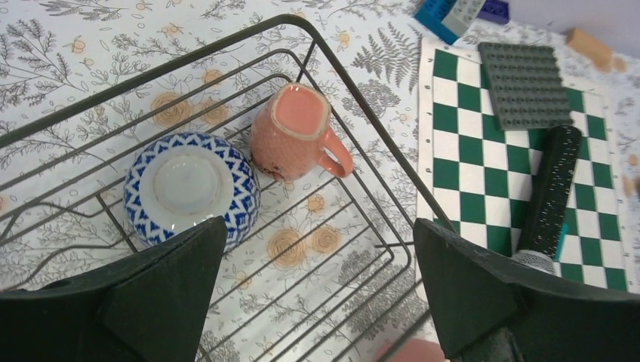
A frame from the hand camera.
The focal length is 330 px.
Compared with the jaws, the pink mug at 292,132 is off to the left.
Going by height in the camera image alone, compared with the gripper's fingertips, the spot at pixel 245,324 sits lower.
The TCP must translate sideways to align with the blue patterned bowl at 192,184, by 9.5 cm to the left.
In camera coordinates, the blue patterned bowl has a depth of 24.3 cm.
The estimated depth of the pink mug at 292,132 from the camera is 23.5 cm.
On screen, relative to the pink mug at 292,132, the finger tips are lower.
